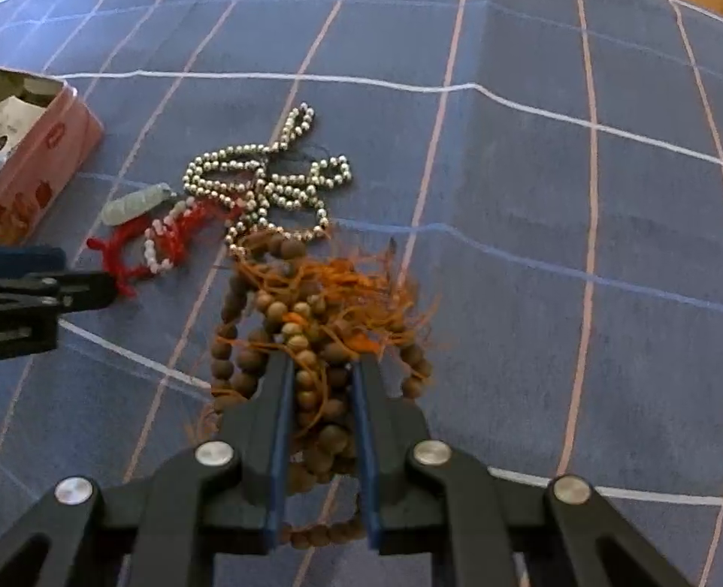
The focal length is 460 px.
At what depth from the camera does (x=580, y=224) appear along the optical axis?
8.00 inches

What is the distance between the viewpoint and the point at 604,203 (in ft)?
0.68

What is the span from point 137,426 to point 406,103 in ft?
0.71

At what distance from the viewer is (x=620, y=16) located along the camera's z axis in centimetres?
25.6

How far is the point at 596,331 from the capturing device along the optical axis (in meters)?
0.18

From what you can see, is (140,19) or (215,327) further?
(140,19)

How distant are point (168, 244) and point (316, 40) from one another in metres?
0.17

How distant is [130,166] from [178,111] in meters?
0.05

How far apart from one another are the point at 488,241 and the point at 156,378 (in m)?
0.17

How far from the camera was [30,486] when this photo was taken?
0.18 m

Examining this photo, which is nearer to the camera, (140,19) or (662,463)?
(662,463)

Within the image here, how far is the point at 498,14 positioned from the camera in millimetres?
262

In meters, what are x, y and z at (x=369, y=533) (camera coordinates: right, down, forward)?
(0.002, 0.042, 0.073)

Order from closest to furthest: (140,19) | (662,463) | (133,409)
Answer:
(662,463), (133,409), (140,19)

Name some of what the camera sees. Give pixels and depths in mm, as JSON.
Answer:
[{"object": "blue checked tablecloth", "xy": [594, 158], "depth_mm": 215}]

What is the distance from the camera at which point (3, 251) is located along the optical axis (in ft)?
0.59

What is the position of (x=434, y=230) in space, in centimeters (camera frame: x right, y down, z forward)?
(3.4, -2.9, 20.8)

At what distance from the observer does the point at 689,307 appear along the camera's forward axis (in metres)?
0.18
